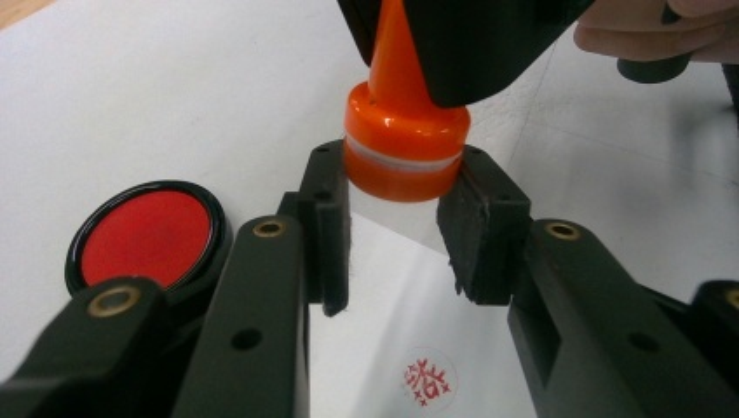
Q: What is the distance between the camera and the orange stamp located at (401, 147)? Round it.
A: ~0.08 m.
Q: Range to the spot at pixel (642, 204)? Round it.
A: ~0.19 m.
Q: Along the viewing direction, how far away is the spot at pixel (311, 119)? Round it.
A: ~0.23 m.
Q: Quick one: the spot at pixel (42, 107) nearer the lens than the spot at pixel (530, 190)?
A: No.
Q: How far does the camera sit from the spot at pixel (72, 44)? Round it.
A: ~0.28 m.
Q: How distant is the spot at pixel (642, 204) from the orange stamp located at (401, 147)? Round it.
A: ~0.17 m.
